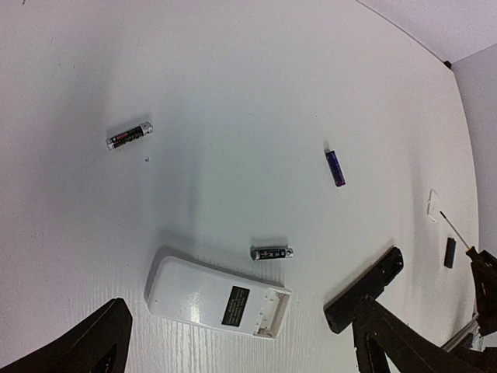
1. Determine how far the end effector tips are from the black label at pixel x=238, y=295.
13.5 centimeters
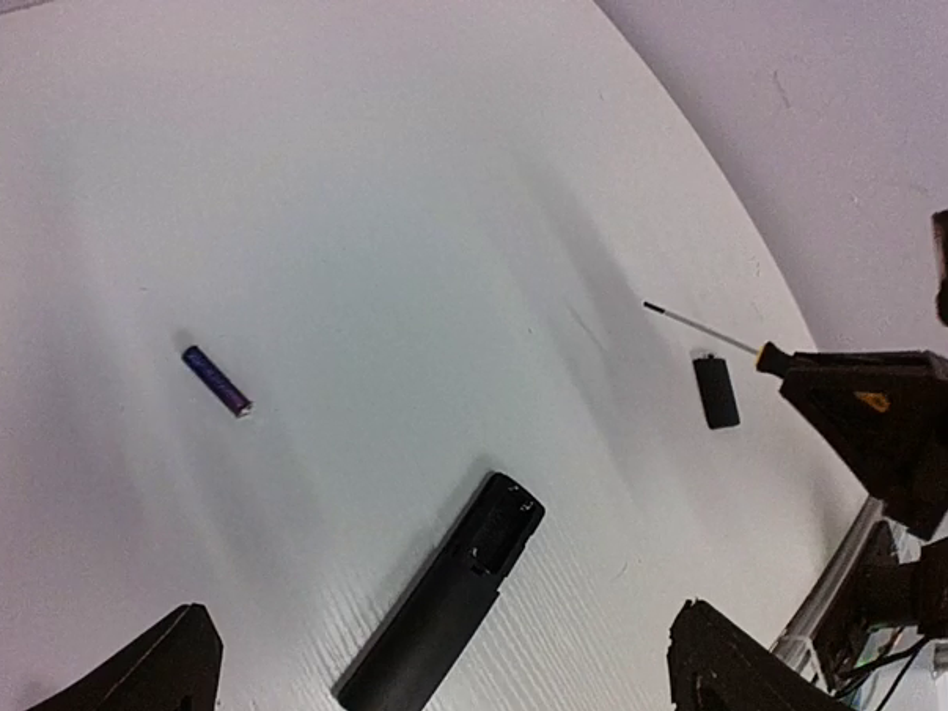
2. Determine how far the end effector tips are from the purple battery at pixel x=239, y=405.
18.7 centimeters
